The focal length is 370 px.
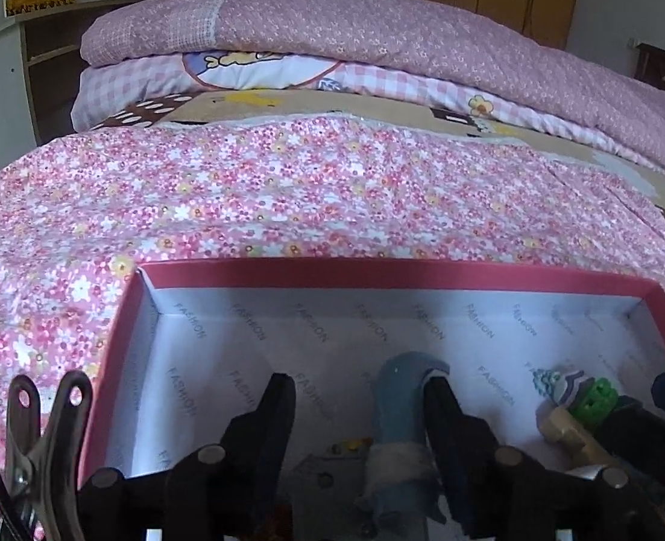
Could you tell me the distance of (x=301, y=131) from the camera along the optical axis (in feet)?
1.072

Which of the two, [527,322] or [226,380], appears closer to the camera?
[226,380]

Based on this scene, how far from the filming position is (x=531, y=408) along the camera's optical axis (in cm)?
14.0

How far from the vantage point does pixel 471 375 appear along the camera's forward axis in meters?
0.150

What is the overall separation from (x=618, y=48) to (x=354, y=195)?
2.641 m

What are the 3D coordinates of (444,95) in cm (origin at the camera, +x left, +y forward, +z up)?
(-19.3, 58.5, 31.3)

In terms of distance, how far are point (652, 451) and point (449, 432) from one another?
7.6 cm

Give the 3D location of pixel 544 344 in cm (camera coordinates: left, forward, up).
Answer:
(-10.8, 16.4, -3.7)

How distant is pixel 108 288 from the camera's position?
166mm

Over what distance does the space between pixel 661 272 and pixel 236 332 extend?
0.376 m

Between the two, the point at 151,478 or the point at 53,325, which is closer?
the point at 151,478

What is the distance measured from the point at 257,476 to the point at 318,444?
58 mm

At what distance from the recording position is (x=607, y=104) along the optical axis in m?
0.564

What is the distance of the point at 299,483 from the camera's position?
0.327 ft

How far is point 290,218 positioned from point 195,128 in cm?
17.7

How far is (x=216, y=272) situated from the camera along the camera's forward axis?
0.145m

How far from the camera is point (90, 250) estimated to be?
179 millimetres

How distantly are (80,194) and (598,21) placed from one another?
10.061 ft

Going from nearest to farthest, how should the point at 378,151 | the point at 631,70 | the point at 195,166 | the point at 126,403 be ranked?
1. the point at 126,403
2. the point at 195,166
3. the point at 378,151
4. the point at 631,70

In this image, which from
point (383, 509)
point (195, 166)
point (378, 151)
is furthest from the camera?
point (378, 151)

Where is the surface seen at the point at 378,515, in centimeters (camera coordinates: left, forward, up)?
(-1.2, 8.9, -7.1)

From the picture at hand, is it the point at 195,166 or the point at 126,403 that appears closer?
the point at 126,403

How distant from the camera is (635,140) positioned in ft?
1.925
